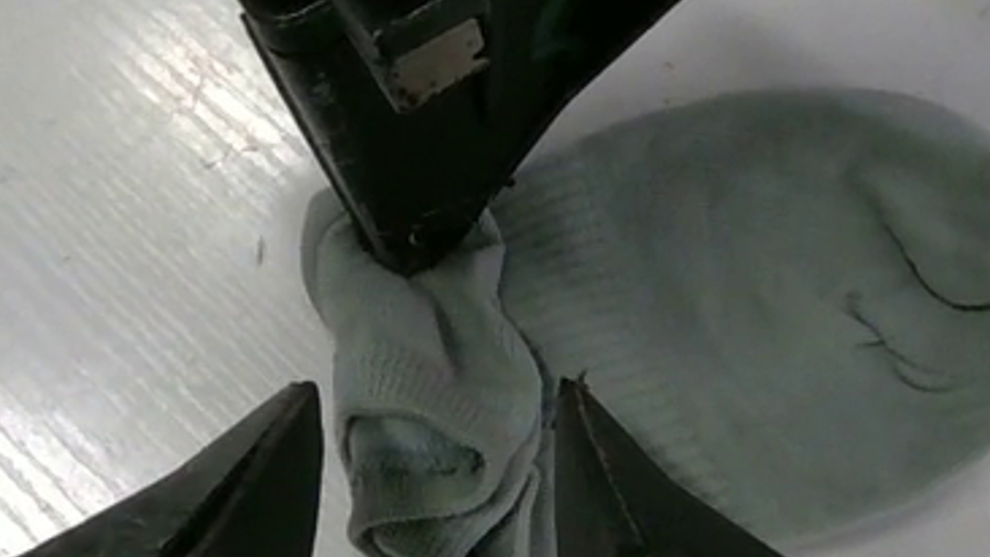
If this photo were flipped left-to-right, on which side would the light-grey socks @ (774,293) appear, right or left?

Left.

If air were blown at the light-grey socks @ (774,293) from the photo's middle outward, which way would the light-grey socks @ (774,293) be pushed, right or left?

Right.

